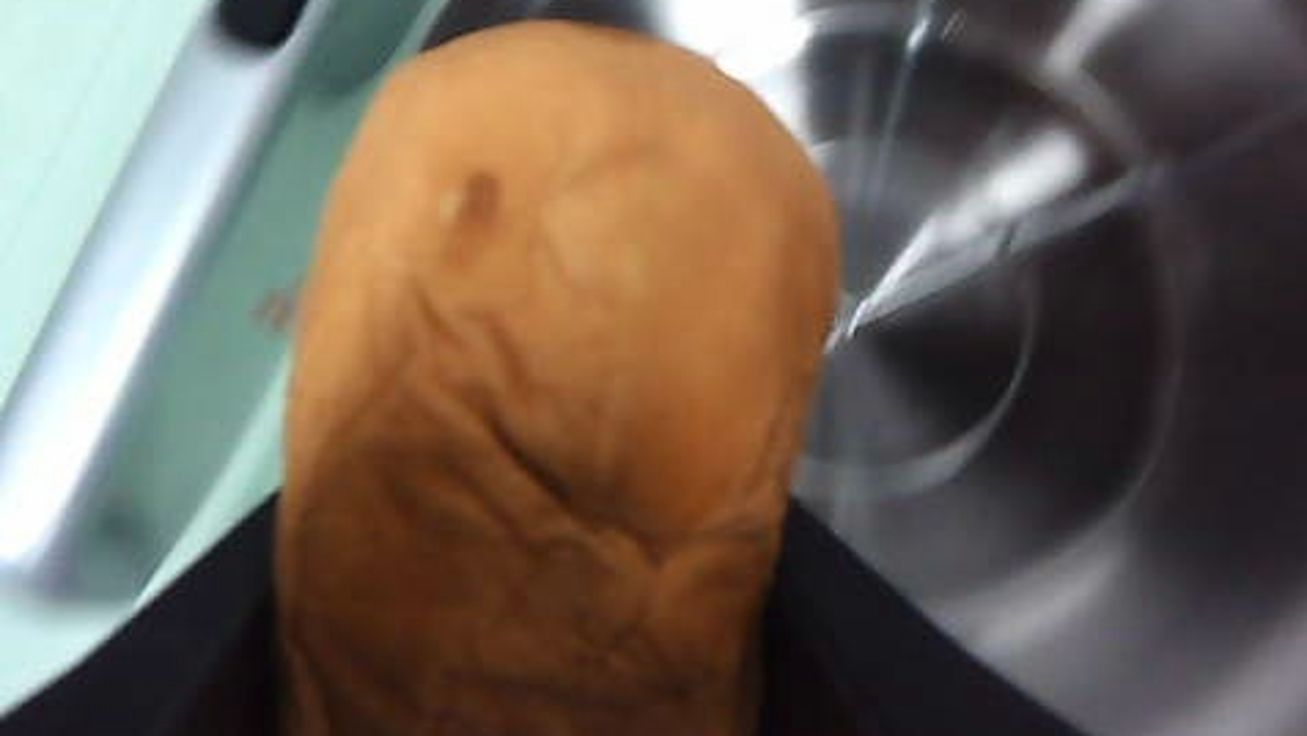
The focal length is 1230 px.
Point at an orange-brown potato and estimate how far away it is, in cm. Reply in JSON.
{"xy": [553, 443], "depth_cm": 9.0}
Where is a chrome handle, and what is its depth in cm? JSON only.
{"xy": [155, 330], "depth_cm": 21.2}
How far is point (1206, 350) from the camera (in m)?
0.21
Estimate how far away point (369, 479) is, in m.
0.09
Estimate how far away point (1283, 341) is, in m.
0.20
